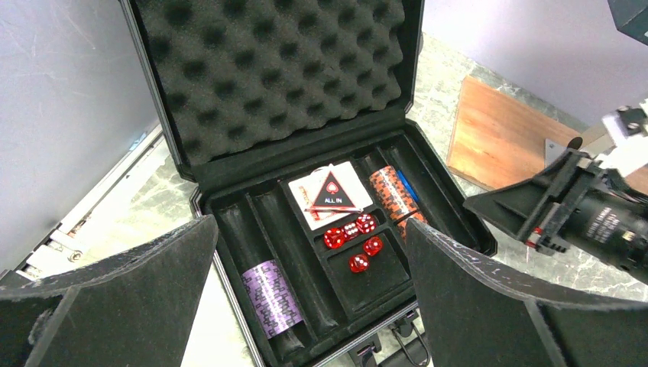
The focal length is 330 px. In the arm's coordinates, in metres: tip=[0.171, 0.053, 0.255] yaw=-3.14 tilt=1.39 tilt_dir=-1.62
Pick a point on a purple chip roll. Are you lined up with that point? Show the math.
Purple chip roll: at (264, 282)
Spot straight below the gripper: (259, 297)
Error right in the image: about 0.003 m
Error up in the image: about 0.015 m
Image right, in the arm's axes = (cos(yaw), sin(yaw)) = (cos(-3.14), sin(-3.14)) = (-1.000, -0.002)
Image up, in the arm's axes = (-sin(yaw), cos(yaw)) = (0.002, -1.000)
Move = error right * image right + error up * image up = 0.003 * (-1.000, -0.002) + 0.015 * (0.002, -1.000) = (-0.003, -0.015) m
Goal = tip + move = (0.171, 0.053) + (-0.003, -0.015) = (0.168, 0.038) m
Length of the move = sqrt((-0.003)^2 + (-0.015)^2) = 0.015 m
Lined up (within 0.02 m)? 0.015 < 0.02, so yes
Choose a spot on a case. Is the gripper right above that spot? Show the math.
Case: at (282, 76)
Spot straight below the gripper: (259, 297)
Error right in the image: about -0.007 m, ignoring height (the point only appears right of the landing spot because of the viewpoint)
Error up in the image: about 0.221 m
Image right, in the arm's axes = (cos(yaw), sin(yaw)) = (cos(-3.14), sin(-3.14)) = (-1.000, -0.002)
Image up, in the arm's axes = (-sin(yaw), cos(yaw)) = (0.002, -1.000)
Move = error right * image right + error up * image up = -0.007 * (-1.000, -0.002) + 0.221 * (0.002, -1.000) = (0.007, -0.221) m
Goal = tip + move = (0.171, 0.053) + (0.007, -0.221) = (0.178, -0.168) m
Length of the move = sqrt(0.007^2 + (-0.221)^2) = 0.221 m
Lined up (within 0.02 m)? 0.221 >= 0.02, so no
